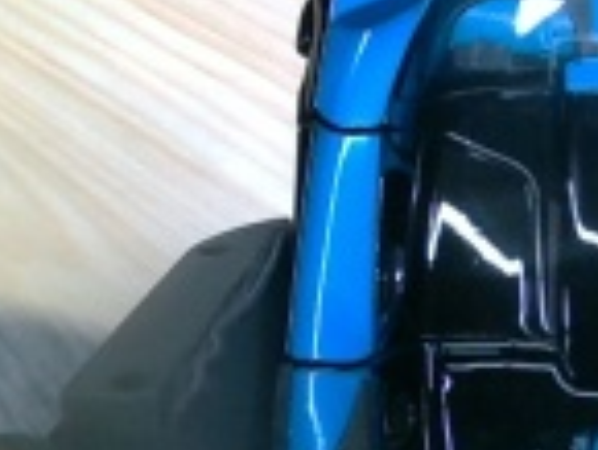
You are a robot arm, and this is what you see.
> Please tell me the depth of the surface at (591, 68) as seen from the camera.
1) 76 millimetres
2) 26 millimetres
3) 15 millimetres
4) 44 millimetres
1) 76 millimetres
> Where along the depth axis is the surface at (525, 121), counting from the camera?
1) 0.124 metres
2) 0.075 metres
2) 0.075 metres
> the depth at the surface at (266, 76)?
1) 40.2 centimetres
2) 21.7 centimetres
2) 21.7 centimetres
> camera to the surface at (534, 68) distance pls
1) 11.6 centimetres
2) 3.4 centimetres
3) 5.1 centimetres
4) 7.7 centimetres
4) 7.7 centimetres
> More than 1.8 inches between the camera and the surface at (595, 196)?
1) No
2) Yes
2) Yes
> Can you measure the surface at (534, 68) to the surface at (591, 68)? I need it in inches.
0.2 inches.
